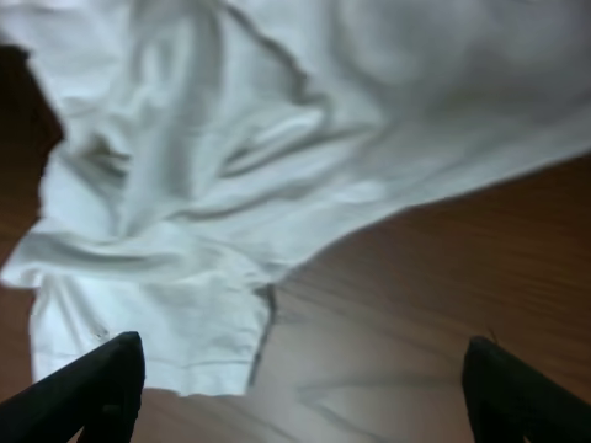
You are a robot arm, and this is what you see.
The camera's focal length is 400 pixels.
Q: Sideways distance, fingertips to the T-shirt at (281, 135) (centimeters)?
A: It comes to 1.4 cm left.
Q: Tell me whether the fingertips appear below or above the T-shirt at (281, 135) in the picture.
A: The fingertips appear below the T-shirt at (281, 135) in the picture.
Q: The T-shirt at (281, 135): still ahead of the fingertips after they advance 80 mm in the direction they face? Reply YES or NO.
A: YES
